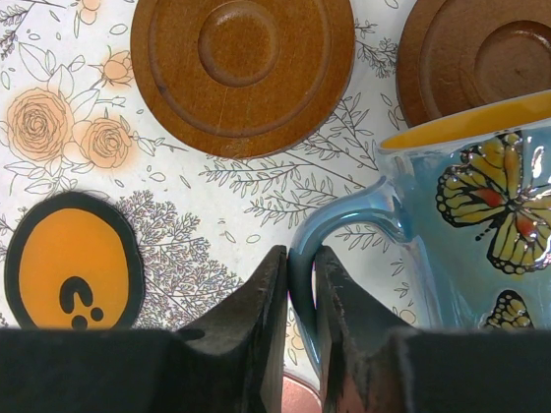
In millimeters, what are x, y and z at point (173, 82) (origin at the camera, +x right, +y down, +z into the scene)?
(-50, -61, 212)

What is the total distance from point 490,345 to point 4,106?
0.274 meters

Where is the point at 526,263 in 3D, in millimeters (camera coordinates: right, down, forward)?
(70, 16, 113)

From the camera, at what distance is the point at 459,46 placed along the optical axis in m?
0.186

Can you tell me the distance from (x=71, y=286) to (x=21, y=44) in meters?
0.133

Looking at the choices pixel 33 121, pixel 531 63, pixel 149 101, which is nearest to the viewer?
pixel 531 63

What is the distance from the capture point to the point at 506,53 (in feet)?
0.608

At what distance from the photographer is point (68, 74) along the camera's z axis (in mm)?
232

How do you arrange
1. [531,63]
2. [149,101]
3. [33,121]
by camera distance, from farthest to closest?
[33,121], [149,101], [531,63]

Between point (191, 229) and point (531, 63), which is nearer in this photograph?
point (531, 63)

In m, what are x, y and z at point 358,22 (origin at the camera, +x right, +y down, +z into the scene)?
(0.040, -0.088, 0.200)

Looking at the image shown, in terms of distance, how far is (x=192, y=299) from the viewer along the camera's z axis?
0.227 meters

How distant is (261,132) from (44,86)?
0.124 metres

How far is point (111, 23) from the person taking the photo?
8.85 inches

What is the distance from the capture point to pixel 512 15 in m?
0.181

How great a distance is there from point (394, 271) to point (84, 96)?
7.26 inches

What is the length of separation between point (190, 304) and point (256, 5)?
154mm

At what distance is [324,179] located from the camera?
0.209m

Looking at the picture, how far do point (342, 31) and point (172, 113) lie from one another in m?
0.090

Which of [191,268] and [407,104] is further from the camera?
[191,268]

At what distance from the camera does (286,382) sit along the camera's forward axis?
219mm

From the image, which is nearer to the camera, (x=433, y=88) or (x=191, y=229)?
(x=433, y=88)

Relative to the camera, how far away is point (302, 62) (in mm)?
198
